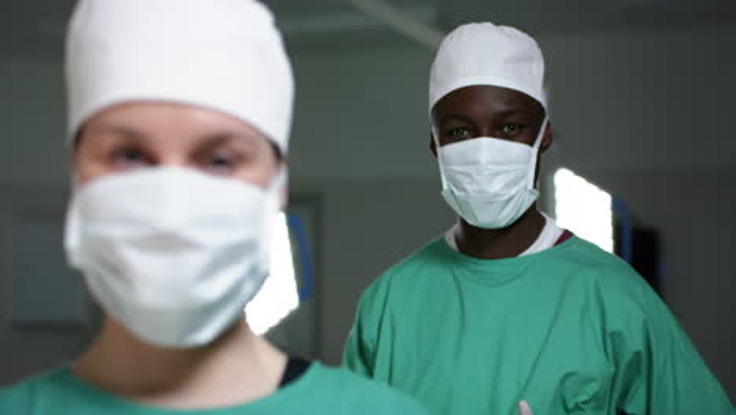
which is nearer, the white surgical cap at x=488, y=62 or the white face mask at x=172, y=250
the white face mask
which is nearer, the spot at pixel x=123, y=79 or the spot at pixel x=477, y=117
the spot at pixel x=123, y=79
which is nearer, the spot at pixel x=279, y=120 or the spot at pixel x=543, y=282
the spot at pixel x=279, y=120
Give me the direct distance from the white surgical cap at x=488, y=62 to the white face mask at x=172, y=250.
0.69 metres
